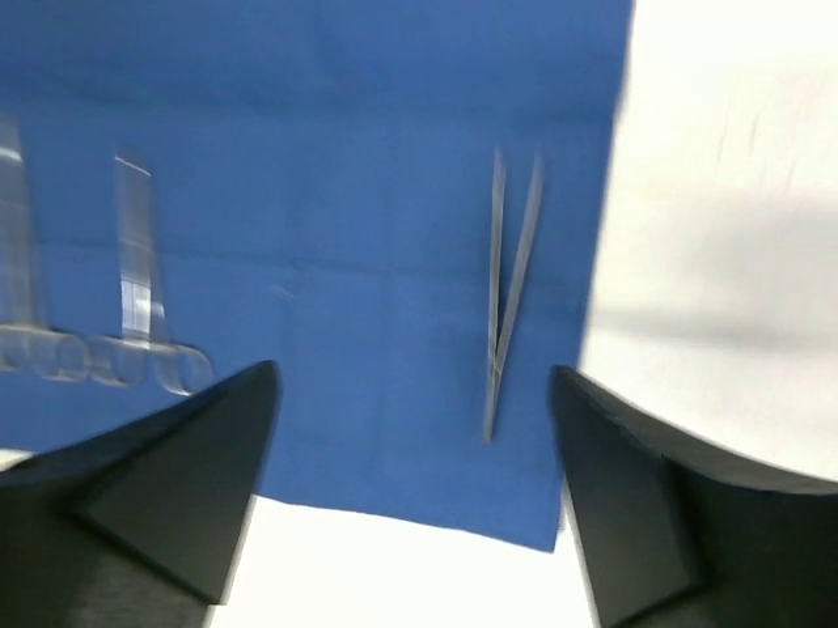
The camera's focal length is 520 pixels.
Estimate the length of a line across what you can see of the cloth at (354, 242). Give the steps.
True span ≈ 27.9 cm
Edge pixels: (33, 196), (589, 276)
Span in pixels = √((589 - 33)² + (276 - 196)²) = 562 px
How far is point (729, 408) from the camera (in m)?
0.23
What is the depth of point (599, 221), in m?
0.22
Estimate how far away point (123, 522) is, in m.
0.08
